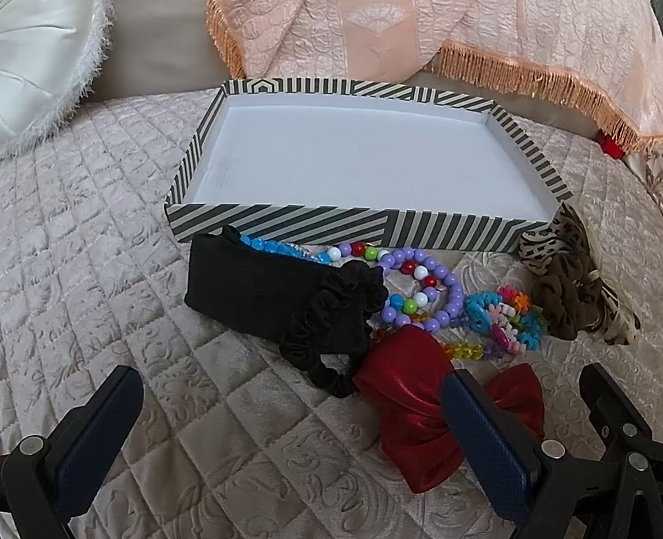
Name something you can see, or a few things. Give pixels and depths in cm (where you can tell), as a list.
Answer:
- round white cushion (12, 50)
- quilted bed (24, 268): 21.6 cm
- black scrunchie (330, 326): 16.8 cm
- striped tray (330, 227): 23.4 cm

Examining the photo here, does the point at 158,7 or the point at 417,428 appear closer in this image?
the point at 417,428

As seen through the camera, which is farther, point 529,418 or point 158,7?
point 158,7

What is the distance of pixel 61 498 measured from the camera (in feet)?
0.160

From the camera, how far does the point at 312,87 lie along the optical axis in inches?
14.62

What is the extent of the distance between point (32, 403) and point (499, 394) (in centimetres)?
26.8

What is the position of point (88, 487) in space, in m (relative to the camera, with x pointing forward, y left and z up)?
(0.060, 0.057, -0.054)

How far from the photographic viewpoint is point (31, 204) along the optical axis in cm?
26.8

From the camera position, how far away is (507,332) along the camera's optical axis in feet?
0.665

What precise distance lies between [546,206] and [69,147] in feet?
1.769

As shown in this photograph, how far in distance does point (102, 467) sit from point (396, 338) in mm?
142

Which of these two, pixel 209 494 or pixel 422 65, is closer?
pixel 209 494

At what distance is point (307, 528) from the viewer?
130mm

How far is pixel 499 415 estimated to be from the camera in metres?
0.085

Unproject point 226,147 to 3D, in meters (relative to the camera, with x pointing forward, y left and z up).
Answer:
(0.324, 0.100, 0.120)

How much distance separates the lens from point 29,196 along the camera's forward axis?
27.6cm

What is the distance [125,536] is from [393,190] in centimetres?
30.5

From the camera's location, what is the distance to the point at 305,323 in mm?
166
